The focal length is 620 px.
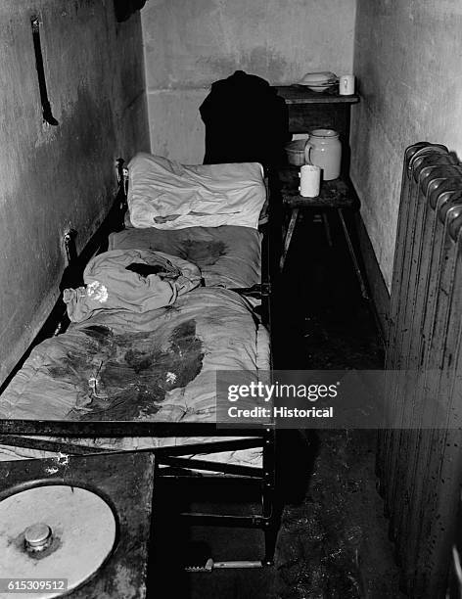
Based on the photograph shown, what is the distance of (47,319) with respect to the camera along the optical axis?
2.56 m

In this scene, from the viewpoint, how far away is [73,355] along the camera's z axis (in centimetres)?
229

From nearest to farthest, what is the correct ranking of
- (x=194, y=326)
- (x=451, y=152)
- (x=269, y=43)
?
(x=451, y=152) → (x=194, y=326) → (x=269, y=43)

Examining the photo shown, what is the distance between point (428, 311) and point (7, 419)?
3.93ft

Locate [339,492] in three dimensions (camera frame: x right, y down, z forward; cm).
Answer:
(43, 77, 244)

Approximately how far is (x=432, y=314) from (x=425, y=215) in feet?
0.90

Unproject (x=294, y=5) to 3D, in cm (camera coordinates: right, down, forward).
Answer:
(44, -207, 433)

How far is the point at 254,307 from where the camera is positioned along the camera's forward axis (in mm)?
2664

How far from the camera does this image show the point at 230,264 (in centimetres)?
296

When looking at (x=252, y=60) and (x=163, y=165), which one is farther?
(x=252, y=60)

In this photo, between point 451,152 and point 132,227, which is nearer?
point 451,152

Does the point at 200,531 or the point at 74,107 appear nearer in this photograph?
the point at 200,531

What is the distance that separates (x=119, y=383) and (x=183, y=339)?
0.30 metres

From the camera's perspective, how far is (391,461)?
2.11 m

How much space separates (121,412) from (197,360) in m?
0.35

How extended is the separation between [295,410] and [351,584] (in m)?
0.99

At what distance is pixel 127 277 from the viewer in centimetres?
256

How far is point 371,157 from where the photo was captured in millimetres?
3803

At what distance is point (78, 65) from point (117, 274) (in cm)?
121

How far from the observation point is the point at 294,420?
2.89 m

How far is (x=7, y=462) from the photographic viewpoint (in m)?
1.43

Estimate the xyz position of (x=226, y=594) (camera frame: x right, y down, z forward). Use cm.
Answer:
(-1, 98, 204)

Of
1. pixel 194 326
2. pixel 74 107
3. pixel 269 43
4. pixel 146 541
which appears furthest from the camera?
pixel 269 43
